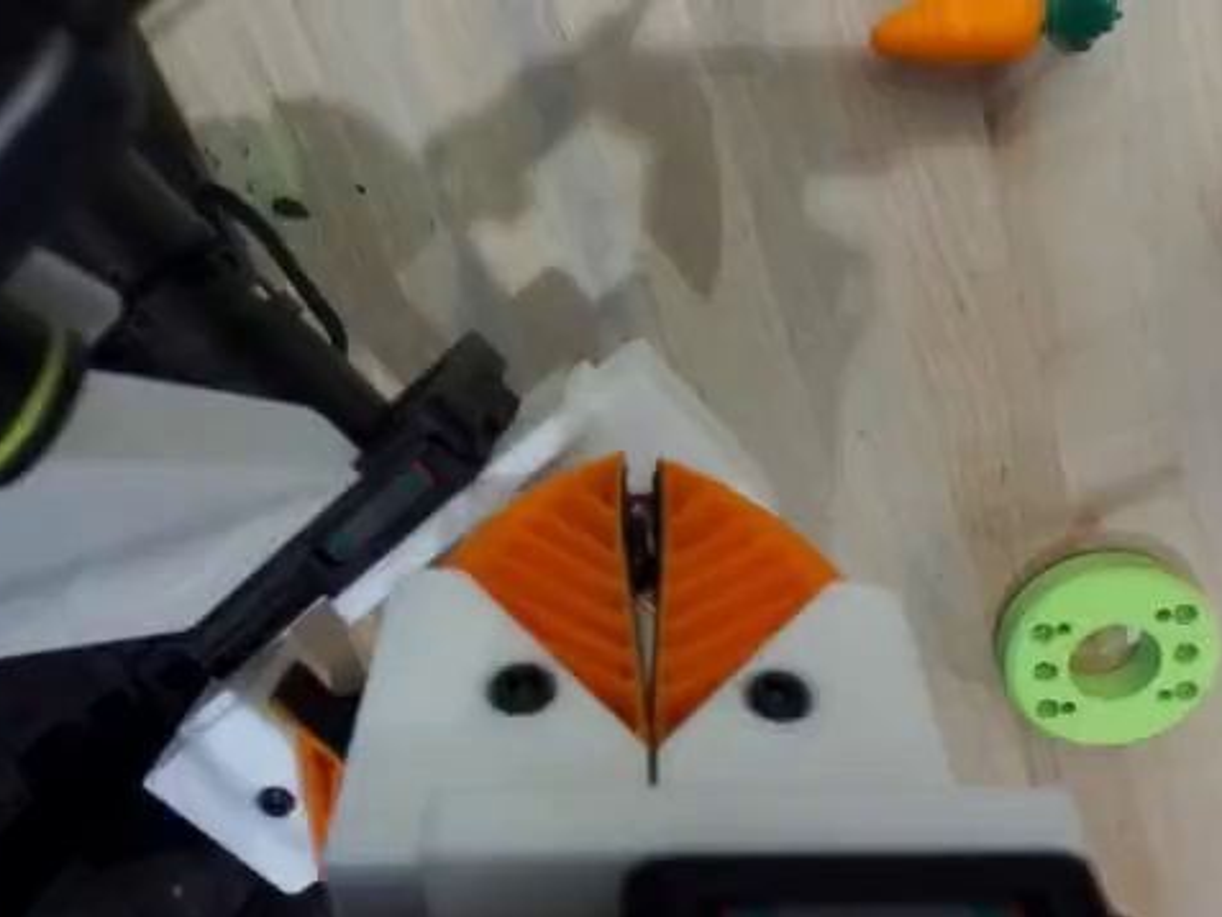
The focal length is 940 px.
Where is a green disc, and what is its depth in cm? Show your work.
Position in the image: (1107, 631)
Edges: (997, 648), (1220, 648)
Size in the image = 1220 - 997 = 223 px
Real size ≈ 9.1 cm
Distance = focal length × real size / size in the image = 940 × 9.1 / 223 = 38.4 cm
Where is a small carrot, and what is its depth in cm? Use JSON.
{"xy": [959, 39], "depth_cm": 31.6}
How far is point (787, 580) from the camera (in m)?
0.141
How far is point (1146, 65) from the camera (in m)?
0.339
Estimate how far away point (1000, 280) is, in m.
0.367
